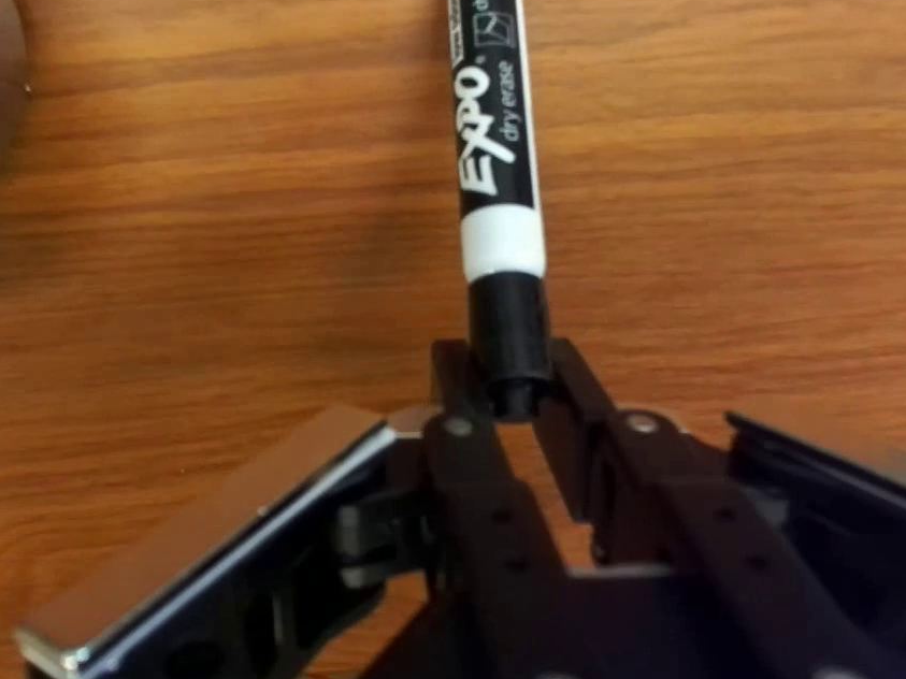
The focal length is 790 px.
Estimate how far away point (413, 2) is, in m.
0.210
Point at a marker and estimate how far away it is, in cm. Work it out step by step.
Location: (493, 126)
Endpoints: (457, 171), (536, 164)
Apparent size = sqrt((536 - 457)^2 + (171 - 164)^2) = 79 px
Actual size ≈ 1.7 cm
Distance from the camera = focal length * actual size / apparent size = 790 * 1.7 / 79 = 17.0 cm
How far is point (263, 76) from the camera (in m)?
0.214
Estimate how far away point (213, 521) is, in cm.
10.3
